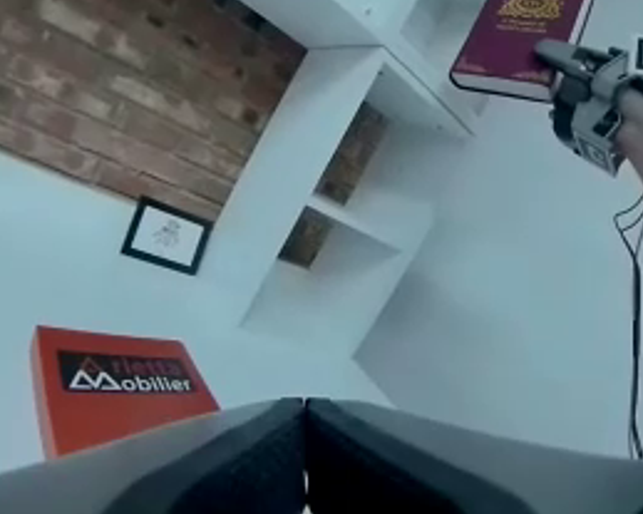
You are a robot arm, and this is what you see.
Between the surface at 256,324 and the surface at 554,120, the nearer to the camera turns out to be the surface at 554,120.
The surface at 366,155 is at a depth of 900 millimeters.
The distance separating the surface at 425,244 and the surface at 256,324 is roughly 638 millimeters.
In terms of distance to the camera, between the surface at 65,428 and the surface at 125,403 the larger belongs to the surface at 125,403.
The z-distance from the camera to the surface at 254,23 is 658 millimeters.
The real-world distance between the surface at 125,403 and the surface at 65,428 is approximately 64 millimeters.
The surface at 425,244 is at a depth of 1112 millimeters.
